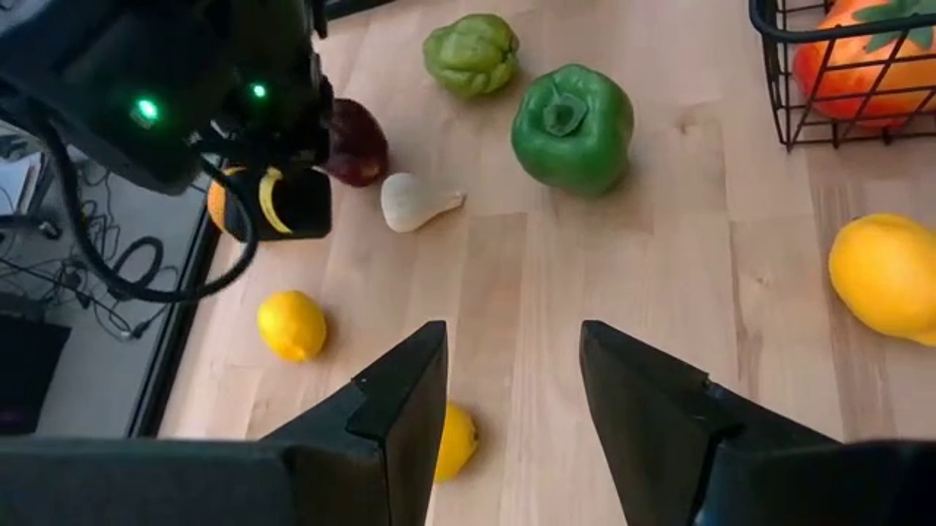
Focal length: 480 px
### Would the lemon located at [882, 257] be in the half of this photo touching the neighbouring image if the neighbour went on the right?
Yes.

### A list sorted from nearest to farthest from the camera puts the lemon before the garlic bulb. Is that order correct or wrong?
Correct.

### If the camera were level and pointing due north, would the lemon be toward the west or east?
East.

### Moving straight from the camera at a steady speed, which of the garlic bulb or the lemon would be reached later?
The garlic bulb.

